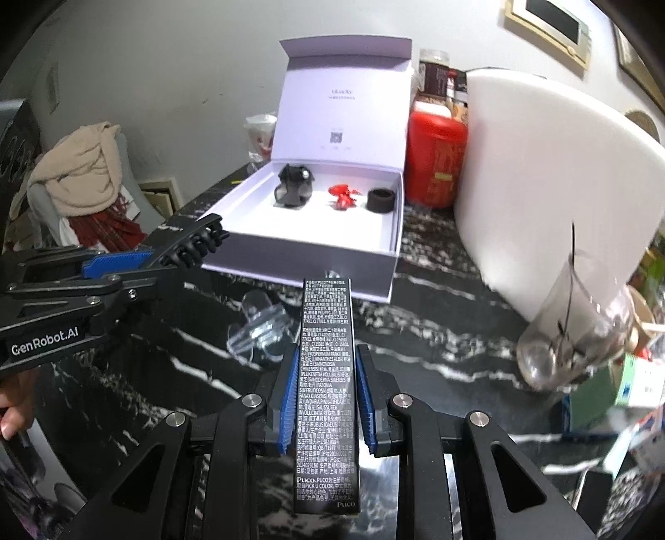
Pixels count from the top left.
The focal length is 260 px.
- What's the straight distance from point [153, 321] over to point [353, 180]?
[A] 7 inches
[B] 4 inches
[C] 14 inches
[D] 27 inches
- [C]
- Less than 19 inches from the camera: is that where point [215, 328] is?
[A] Yes
[B] No
- [A]
- I want to know how far point [153, 321] is from the camera.
[A] 9 inches
[B] 16 inches
- [A]
- Of point [424, 302] and point [353, 180], which lies nearer to the camera?
[A] point [424, 302]
[B] point [353, 180]
- [A]
- What's the camera depth reading for point [374, 318]?
[A] 14 inches
[B] 9 inches
- [B]
- Is point [404, 133] more distant from the camera than 30 inches?
[A] Yes
[B] No
- [B]
